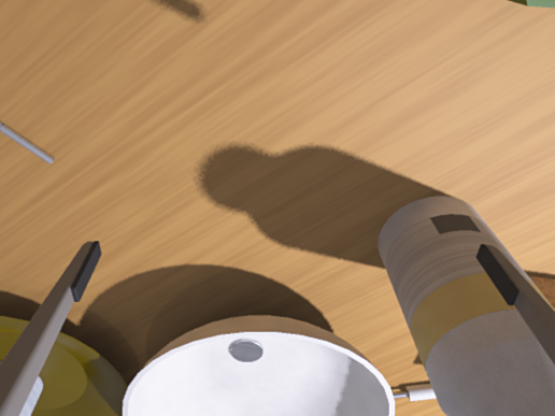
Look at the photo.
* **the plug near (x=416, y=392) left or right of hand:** right
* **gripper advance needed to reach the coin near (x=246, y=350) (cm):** 8.5
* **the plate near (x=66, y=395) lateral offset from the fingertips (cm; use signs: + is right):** -13.8
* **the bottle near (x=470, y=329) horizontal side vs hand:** right
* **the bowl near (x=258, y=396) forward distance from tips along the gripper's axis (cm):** 8.7
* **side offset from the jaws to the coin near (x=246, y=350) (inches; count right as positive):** -0.5
